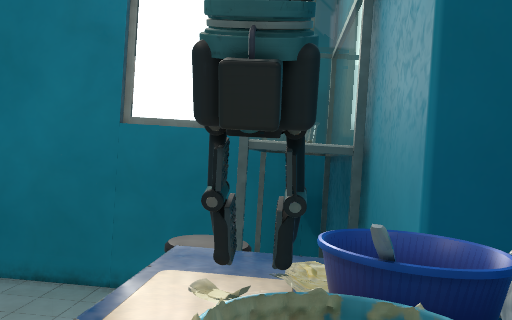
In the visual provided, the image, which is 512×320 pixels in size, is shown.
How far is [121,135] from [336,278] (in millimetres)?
2060

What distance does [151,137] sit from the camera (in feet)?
7.293

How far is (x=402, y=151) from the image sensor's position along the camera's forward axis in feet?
2.447

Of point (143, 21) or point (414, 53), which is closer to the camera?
point (414, 53)

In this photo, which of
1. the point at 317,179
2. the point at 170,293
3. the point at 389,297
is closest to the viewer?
the point at 389,297

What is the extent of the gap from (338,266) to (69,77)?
88.54 inches

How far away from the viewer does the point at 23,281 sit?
226.2cm

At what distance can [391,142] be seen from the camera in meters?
0.832

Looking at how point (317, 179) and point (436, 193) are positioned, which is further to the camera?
point (317, 179)

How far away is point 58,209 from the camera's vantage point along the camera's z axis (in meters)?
2.264

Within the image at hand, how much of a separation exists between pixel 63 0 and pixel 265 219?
1551mm

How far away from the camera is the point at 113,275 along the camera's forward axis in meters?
2.243

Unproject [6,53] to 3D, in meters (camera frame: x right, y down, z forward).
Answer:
(-1.320, -0.563, 2.281)

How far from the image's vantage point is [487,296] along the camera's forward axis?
0.292 m

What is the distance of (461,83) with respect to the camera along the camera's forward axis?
0.611 metres

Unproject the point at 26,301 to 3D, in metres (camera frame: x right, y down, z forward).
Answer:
(-1.055, 0.650, 1.982)

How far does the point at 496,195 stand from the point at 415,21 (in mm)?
310

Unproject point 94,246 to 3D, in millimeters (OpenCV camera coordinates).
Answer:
(-843, 451, 2250)

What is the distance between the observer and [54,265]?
7.441 ft

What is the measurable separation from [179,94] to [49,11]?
80.6cm

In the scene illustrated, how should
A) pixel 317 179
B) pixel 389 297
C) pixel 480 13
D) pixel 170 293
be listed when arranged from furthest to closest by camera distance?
pixel 317 179
pixel 480 13
pixel 170 293
pixel 389 297

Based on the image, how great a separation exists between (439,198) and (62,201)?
82.31 inches

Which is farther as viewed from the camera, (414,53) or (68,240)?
(68,240)
